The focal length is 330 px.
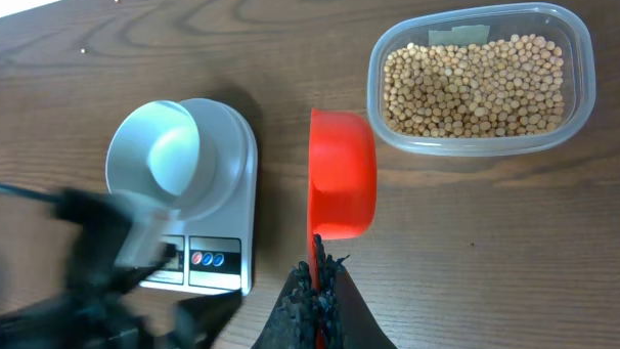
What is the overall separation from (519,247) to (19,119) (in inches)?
29.14

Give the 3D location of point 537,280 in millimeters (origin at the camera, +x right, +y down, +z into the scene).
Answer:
(192, 90, 278)

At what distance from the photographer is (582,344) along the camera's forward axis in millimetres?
260

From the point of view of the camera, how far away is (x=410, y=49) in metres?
0.298

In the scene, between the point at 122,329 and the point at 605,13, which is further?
the point at 605,13

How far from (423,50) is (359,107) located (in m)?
0.088

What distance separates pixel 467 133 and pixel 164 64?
409 millimetres

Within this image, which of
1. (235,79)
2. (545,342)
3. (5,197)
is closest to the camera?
(545,342)

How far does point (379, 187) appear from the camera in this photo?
0.336 m

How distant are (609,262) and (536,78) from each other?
0.159 metres

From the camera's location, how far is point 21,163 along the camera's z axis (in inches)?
20.82

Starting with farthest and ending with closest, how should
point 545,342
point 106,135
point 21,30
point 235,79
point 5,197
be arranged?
point 21,30
point 5,197
point 106,135
point 235,79
point 545,342

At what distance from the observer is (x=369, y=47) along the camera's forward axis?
371 millimetres

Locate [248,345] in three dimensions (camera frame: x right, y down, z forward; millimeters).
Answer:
(-65, 180, 348)

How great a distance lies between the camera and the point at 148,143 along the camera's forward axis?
37.9cm

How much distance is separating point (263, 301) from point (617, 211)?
329 mm

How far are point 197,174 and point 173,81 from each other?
0.206 metres

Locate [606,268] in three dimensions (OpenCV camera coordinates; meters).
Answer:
(0.238, 0.076, 0.264)

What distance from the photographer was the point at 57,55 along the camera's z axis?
0.555 m

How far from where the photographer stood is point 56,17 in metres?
0.578

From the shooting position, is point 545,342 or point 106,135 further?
point 106,135

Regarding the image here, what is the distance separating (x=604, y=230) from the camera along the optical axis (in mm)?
269
